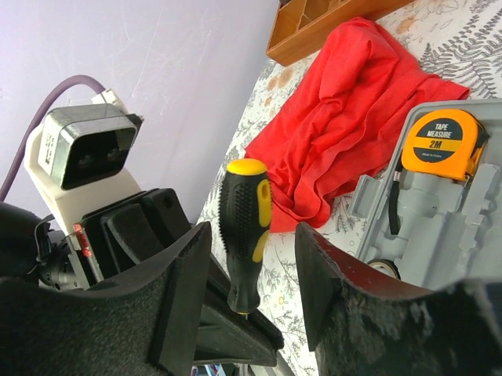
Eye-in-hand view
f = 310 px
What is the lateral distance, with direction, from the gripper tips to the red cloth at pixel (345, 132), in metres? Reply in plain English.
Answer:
It comes to 0.108 metres to the right.
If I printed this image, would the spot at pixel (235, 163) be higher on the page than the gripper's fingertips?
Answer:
Yes.
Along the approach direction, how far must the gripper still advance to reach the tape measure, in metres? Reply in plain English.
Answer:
I'd say 0.112 metres.
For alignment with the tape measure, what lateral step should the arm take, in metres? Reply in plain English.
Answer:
Best guess: 0.158 metres to the right.
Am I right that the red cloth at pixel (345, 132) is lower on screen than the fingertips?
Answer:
No.
